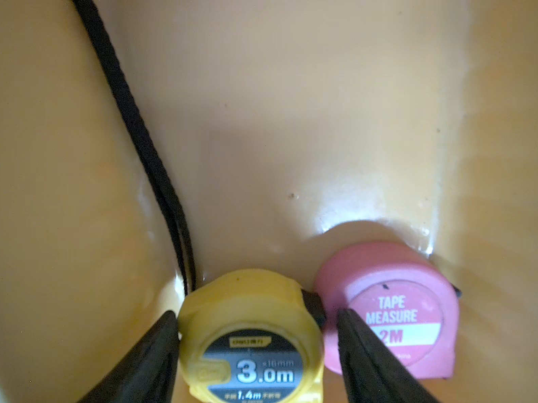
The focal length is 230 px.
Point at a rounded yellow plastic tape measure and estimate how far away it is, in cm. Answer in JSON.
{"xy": [251, 340], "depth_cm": 8.5}
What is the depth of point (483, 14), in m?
0.080
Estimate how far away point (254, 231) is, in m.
0.106
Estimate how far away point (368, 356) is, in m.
0.066
